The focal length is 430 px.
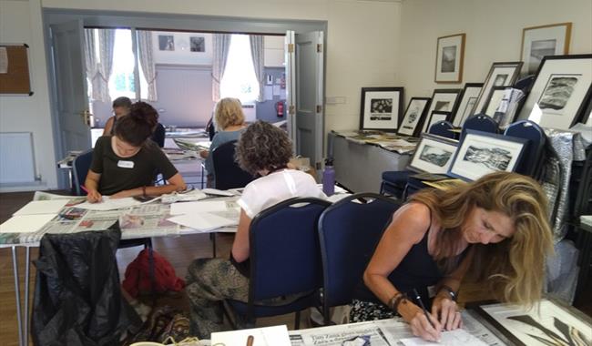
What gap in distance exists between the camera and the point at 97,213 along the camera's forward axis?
2150mm

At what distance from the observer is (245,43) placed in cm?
878

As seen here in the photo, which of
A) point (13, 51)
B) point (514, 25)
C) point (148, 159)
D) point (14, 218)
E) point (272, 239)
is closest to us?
point (272, 239)

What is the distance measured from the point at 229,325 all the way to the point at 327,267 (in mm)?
761

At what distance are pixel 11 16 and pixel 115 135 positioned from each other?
3.59m

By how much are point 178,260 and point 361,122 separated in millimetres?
3336

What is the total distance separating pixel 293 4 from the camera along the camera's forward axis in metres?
5.36

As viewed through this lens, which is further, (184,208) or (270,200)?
(184,208)

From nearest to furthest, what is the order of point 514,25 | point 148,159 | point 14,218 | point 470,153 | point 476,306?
point 476,306, point 14,218, point 148,159, point 470,153, point 514,25

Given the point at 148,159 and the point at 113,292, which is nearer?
the point at 113,292

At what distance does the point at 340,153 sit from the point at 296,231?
3.96 metres

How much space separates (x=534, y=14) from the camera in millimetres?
3641

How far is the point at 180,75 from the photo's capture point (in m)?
8.59

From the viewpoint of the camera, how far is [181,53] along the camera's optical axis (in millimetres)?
8539

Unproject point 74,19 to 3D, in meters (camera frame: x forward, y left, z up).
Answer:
(4.89, 2.50, 1.73)

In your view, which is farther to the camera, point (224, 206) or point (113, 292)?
point (224, 206)

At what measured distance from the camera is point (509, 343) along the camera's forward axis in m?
1.07

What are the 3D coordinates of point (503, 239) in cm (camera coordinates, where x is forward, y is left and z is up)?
(129, -61, -20)

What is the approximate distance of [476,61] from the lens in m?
4.36

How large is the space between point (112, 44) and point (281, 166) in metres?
7.56

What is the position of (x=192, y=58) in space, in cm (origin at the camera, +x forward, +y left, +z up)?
(862, 205, 227)

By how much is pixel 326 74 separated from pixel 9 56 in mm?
3748

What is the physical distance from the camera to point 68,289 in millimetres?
1867
